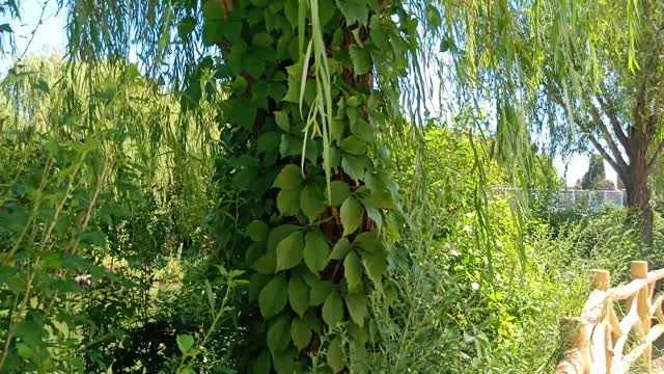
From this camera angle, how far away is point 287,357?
70.8 inches

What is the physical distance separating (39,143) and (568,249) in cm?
258

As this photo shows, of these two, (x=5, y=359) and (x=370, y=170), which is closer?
(x=5, y=359)

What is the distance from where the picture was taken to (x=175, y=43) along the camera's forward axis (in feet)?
8.08

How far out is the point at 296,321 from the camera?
177cm

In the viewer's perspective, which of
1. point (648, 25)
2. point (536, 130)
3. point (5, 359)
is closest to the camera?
point (5, 359)

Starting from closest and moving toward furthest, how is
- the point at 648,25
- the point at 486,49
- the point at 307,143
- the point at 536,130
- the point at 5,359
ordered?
the point at 5,359 < the point at 307,143 < the point at 486,49 < the point at 536,130 < the point at 648,25

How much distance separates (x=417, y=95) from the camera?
2.10m

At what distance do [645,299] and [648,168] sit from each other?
249 inches

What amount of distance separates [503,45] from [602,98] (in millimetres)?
6188

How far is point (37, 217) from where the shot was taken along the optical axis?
44.7 inches

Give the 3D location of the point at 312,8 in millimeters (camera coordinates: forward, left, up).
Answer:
(1037, 27, 251)

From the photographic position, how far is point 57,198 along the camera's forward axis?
1147mm

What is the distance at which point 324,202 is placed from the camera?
1.73m

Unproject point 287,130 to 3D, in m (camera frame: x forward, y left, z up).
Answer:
(1.77, 0.11, 0.14)

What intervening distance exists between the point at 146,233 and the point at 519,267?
1.74 m

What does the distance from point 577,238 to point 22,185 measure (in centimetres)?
340

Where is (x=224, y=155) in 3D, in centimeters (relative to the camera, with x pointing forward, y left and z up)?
(209, 30, 9)

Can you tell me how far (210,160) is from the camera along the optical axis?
232 cm

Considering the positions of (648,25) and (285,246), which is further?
(648,25)

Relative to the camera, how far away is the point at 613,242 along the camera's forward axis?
12.3 ft

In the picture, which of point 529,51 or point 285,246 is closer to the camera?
point 285,246

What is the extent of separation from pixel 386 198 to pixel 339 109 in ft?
0.81
